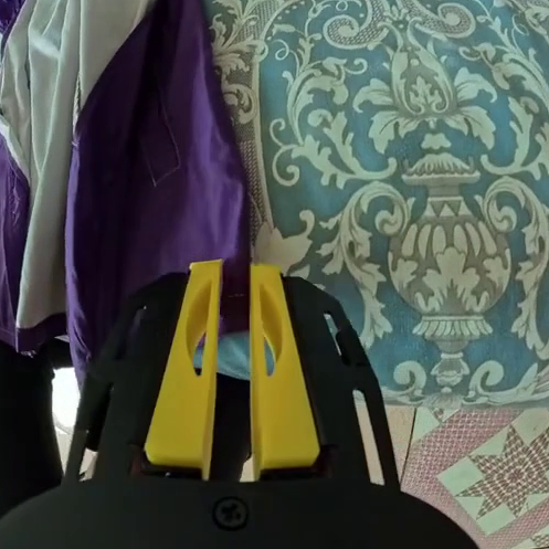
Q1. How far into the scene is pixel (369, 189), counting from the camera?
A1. 17 centimeters.

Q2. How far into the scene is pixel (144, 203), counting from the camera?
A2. 21 centimeters.

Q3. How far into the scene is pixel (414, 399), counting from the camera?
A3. 17 centimeters.

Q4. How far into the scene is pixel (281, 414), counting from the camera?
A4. 7 centimeters.

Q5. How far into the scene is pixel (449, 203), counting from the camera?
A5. 15 centimeters.

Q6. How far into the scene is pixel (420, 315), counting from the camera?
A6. 16 centimeters.

